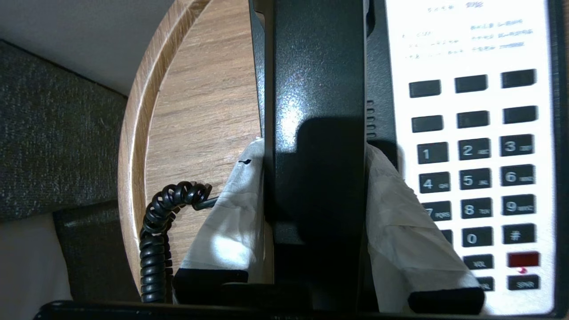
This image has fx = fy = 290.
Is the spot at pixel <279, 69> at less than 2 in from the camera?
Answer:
no
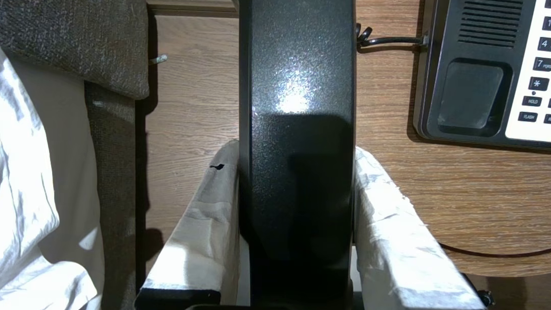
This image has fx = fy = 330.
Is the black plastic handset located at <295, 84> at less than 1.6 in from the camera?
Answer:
no
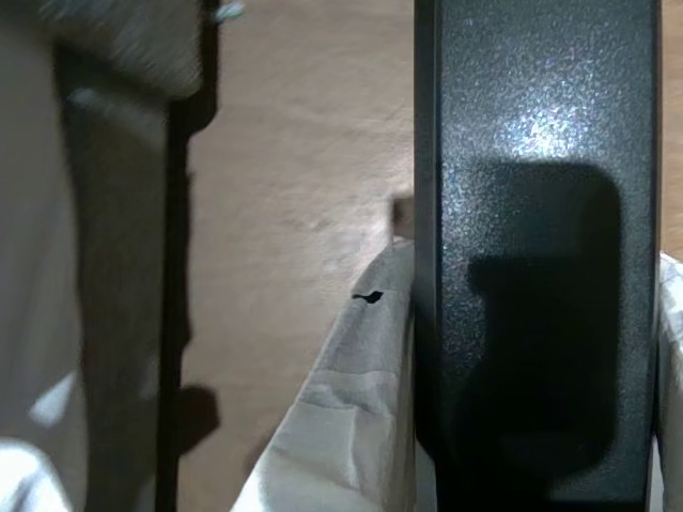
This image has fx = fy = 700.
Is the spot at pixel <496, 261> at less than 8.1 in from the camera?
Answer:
yes
